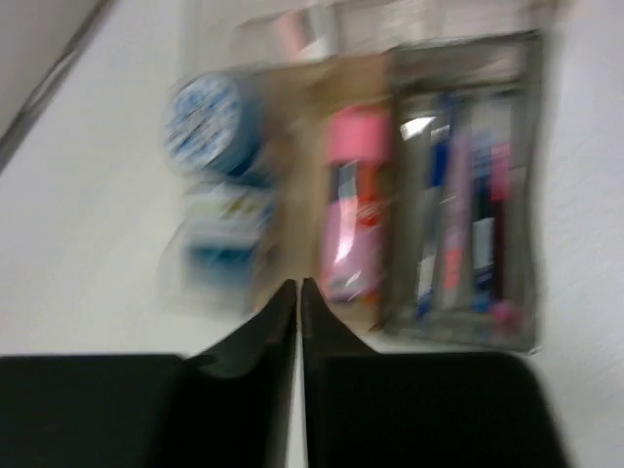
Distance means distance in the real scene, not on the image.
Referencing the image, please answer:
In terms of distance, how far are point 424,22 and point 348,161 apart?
0.11 m

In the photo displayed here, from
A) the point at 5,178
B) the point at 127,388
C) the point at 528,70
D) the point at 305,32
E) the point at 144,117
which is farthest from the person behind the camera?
the point at 5,178

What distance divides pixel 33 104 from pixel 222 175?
0.36 meters

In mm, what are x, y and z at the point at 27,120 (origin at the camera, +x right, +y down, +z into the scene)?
(-348, -141, 463)

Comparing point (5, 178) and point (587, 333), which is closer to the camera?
point (587, 333)

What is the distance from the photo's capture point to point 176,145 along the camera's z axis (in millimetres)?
261

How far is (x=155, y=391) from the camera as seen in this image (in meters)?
0.03

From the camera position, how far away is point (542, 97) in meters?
0.24

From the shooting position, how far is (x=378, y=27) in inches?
11.14

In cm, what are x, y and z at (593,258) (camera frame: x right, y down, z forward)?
(16.8, 1.3, 22.9)

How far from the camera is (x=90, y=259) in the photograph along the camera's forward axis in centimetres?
40.4

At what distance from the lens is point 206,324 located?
34.1 centimetres

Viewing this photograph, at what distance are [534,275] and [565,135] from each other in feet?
0.29

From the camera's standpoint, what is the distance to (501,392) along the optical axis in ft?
0.10

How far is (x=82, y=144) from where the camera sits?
417 mm

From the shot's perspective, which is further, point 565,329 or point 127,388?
point 565,329

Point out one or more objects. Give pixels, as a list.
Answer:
- small clear plastic compartment box (534,185)

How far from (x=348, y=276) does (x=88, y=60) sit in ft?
1.29
